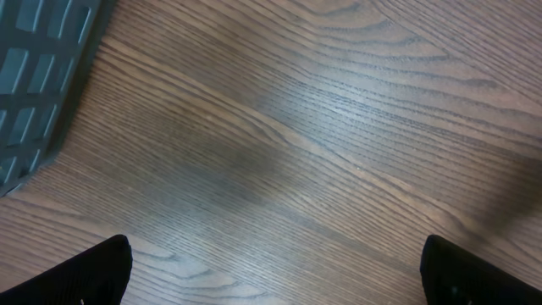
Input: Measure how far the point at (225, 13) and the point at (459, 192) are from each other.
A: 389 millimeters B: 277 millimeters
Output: B: 277 millimeters
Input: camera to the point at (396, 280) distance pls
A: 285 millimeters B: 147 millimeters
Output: A: 285 millimeters
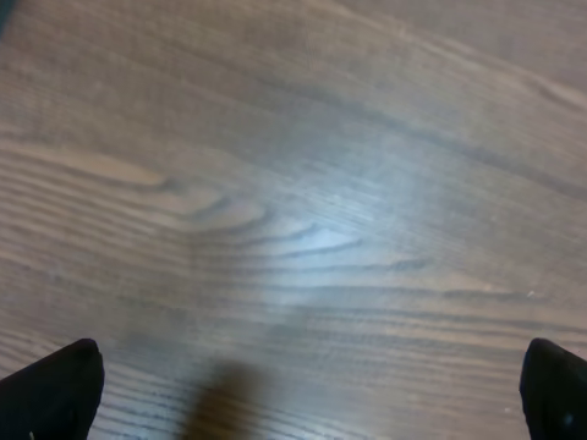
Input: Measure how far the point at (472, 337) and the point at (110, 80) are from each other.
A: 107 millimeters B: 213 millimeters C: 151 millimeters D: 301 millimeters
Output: D: 301 millimeters
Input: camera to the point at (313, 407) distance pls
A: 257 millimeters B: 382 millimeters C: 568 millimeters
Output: A: 257 millimeters
